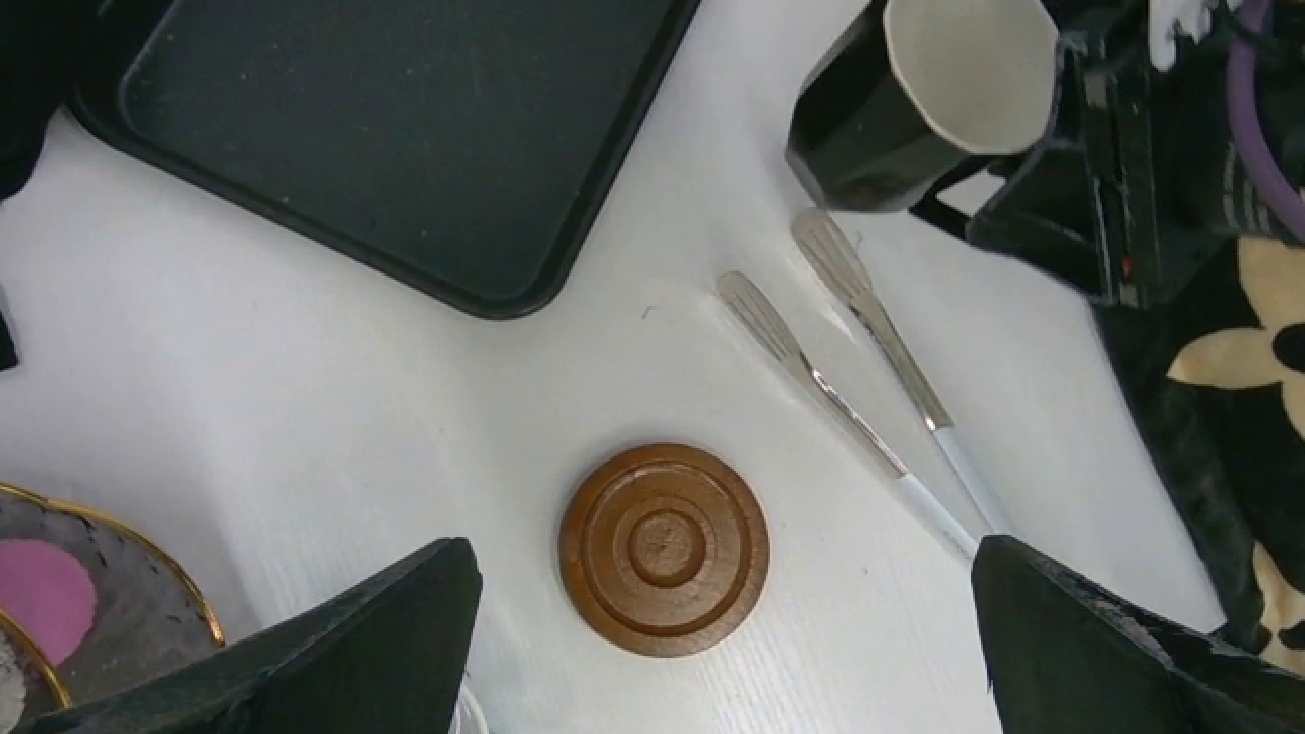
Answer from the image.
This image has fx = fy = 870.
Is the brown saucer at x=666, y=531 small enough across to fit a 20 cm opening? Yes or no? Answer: Yes
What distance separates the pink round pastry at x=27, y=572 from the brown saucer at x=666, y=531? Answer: About 26.8 cm
